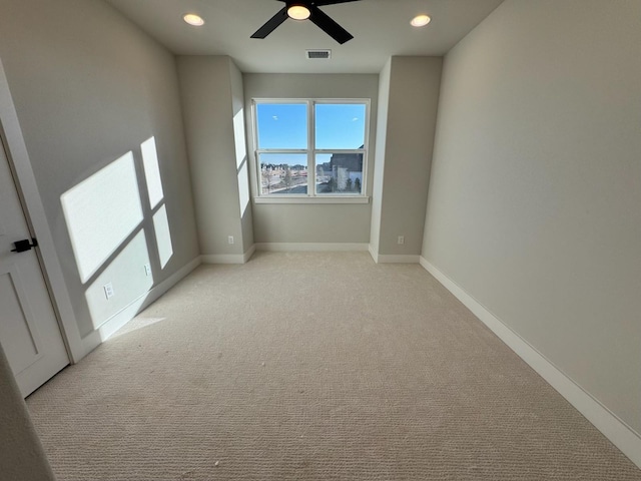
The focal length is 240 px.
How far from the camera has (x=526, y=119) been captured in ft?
5.63

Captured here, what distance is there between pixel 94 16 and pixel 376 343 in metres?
3.36

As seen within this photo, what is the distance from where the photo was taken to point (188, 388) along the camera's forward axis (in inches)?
58.1

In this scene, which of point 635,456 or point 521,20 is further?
point 521,20

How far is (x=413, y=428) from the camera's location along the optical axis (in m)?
1.24

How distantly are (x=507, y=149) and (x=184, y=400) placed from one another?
2.87 m

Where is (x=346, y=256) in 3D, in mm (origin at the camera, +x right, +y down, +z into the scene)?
(409, 249, 3809)

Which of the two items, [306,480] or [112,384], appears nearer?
[306,480]

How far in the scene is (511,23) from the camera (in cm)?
185

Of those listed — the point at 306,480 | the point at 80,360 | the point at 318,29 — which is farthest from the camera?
the point at 318,29

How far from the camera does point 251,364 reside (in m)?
1.67

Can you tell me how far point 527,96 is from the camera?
1709 mm

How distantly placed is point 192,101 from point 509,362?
4.14 m

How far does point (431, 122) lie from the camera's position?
3.04 meters

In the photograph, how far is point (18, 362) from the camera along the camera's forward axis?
1371mm

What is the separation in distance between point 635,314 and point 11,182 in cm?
333

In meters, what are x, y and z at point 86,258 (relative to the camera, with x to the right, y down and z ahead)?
(-1.75, 0.13, 1.78)

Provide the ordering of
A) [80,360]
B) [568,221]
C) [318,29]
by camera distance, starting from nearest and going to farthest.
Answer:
[568,221], [80,360], [318,29]

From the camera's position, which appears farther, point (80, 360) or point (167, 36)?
point (167, 36)

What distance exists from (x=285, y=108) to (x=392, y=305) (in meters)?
3.12

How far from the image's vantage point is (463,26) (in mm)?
2260

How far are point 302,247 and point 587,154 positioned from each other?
3.28 metres

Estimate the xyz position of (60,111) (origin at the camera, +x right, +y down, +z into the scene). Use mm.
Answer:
(-1755, -869, 1604)
